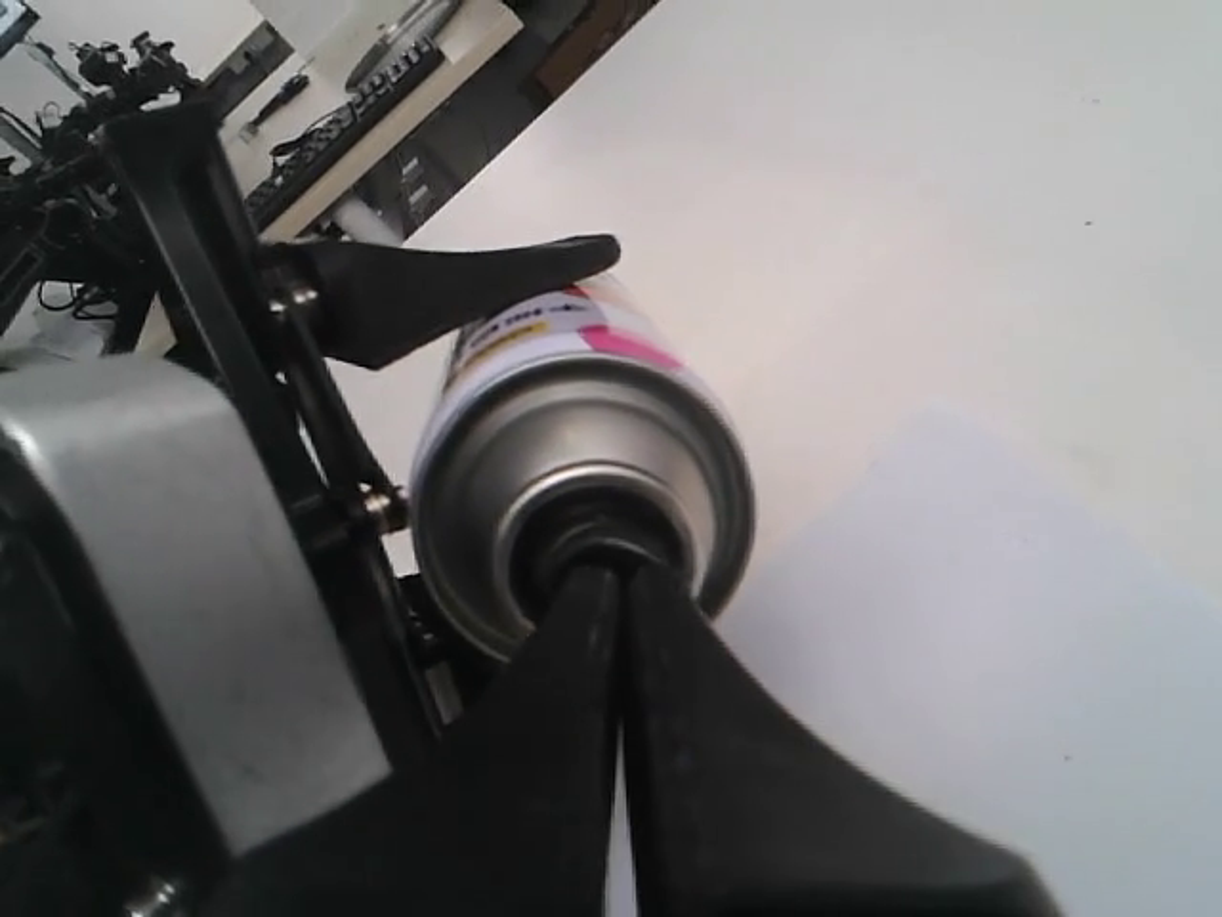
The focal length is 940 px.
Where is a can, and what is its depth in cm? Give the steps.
Pixel: (575, 444)
Opposite edges: (411, 498), (730, 429)
Size in pixels = √((730 - 411)² + (498 - 429)²) = 326 px
Physical size ≈ 5.4 cm
Distance = focal length × physical size / size in pixels = 940 × 5.4 / 326 = 15.6 cm
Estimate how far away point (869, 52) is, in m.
0.534
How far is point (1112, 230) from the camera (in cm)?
34.2
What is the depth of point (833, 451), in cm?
36.2
